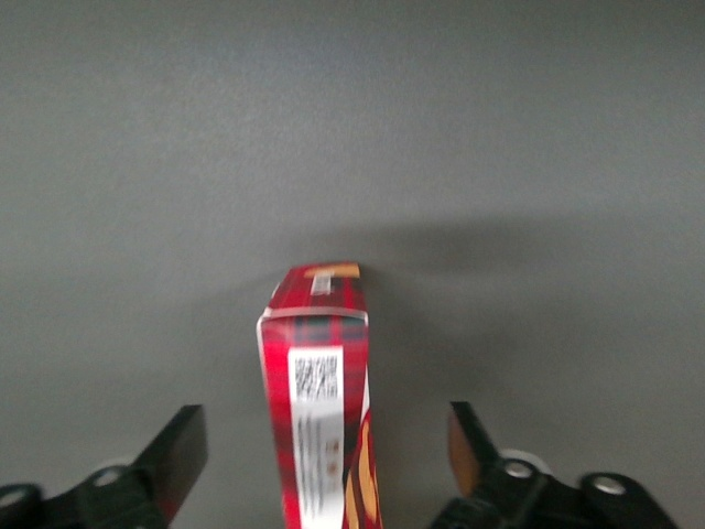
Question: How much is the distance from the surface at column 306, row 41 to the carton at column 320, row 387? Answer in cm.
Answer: 18 centimeters

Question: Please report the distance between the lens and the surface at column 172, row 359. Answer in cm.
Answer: 26 centimeters

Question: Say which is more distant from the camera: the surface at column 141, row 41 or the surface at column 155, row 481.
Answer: The surface at column 141, row 41

